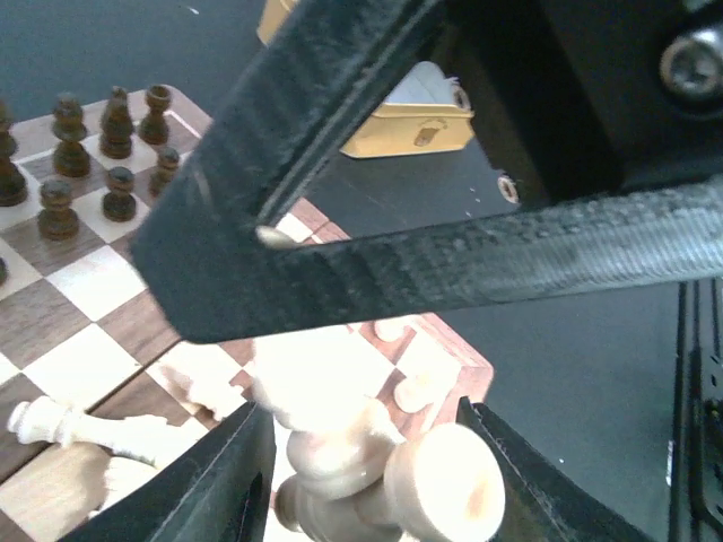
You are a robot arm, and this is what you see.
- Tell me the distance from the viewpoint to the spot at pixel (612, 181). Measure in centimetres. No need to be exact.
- 7 centimetres, roughly.
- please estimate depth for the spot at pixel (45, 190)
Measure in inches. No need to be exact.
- Approximately 7 inches.
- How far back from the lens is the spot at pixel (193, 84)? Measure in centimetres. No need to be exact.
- It's roughly 34 centimetres from the lens.
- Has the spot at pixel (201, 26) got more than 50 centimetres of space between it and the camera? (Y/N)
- N.
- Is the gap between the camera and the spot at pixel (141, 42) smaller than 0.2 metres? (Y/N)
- N.
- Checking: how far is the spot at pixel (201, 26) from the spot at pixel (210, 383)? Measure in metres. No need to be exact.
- Best guess: 0.35 metres.
